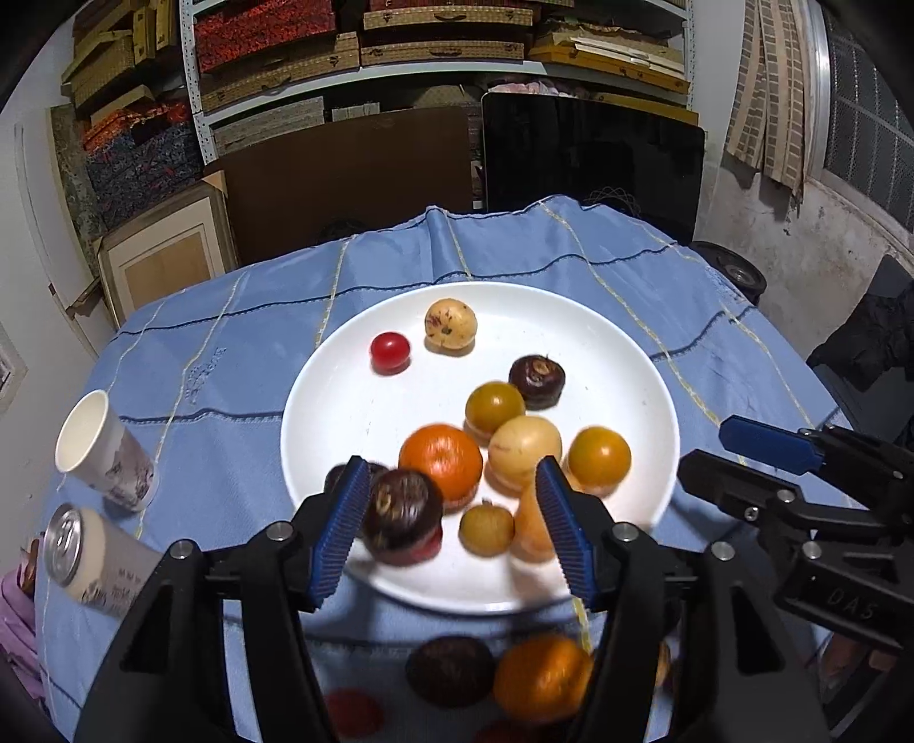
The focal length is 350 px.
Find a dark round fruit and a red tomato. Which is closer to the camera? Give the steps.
Dark round fruit: pixel (537, 378), depth ≈ 22.9 cm
Red tomato: pixel (388, 352), depth ≈ 25.4 cm
Depths: 22.9 < 25.4
Answer: dark round fruit
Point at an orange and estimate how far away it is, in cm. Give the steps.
Pixel: (445, 452)
Opposite edges: (415, 432), (475, 490)
Span in the image = √((475 - 415)² + (490 - 432)²) = 83 px
Actual span ≈ 4.4 cm
Depth = focal length · actual span / span in the image = 350 · 4.4 / 83 = 18.6 cm
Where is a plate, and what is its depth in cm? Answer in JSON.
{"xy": [344, 411], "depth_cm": 24.0}
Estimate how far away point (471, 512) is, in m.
0.168
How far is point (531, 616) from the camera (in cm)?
15.1
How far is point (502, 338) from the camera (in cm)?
28.9
